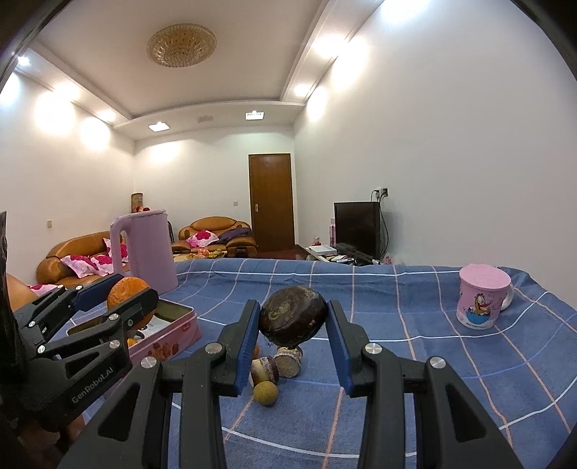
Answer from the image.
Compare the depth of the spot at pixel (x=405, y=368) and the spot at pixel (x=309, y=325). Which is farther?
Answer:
spot at pixel (x=309, y=325)
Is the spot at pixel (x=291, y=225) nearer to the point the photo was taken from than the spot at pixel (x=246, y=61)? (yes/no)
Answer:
No
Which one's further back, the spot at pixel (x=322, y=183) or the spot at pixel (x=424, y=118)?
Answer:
spot at pixel (x=322, y=183)
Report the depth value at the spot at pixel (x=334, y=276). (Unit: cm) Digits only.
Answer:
44.8
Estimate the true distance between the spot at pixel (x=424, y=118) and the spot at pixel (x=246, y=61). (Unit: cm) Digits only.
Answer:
244.8
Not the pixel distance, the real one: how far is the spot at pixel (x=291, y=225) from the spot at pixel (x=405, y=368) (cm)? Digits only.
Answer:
470.1
